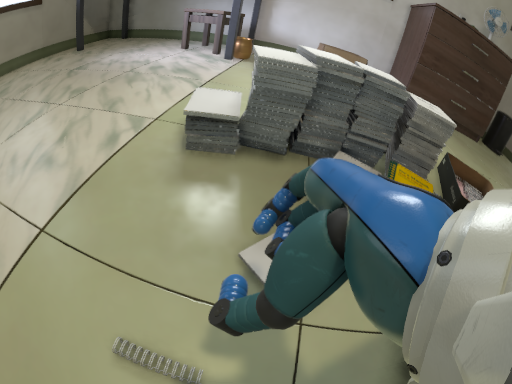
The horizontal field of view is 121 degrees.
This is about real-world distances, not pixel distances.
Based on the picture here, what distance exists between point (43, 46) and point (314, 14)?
216.8 cm

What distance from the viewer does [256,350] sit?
0.229 m

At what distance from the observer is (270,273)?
0.096m

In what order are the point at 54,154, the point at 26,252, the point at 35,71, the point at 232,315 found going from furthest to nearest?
1. the point at 35,71
2. the point at 54,154
3. the point at 26,252
4. the point at 232,315

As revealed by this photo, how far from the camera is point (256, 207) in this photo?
401 millimetres

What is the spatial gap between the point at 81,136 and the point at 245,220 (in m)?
0.448

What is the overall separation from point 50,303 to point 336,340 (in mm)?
359

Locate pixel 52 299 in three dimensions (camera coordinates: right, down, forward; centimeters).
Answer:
(-25.3, 13.4, 20.7)

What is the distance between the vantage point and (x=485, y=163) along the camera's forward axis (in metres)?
1.033

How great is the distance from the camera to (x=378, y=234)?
0.062 meters

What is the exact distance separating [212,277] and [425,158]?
1.696 ft

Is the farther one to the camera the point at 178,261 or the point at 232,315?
the point at 178,261

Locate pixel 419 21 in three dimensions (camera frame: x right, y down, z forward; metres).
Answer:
(1.173, -1.223, 1.158)

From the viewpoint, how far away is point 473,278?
0.031 m

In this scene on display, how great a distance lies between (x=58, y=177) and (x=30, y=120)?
386 mm

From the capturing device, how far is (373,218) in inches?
2.64

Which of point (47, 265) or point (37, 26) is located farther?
point (37, 26)

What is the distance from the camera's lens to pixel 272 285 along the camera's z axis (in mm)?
93

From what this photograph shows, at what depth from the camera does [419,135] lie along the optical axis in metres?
0.448

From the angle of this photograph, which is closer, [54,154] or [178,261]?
[178,261]

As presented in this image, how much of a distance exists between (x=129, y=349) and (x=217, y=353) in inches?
3.82

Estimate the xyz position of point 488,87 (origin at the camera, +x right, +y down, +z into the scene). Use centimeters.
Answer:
(176.4, -79.3, 111.4)

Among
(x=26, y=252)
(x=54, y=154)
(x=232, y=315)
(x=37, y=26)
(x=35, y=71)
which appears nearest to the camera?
(x=232, y=315)
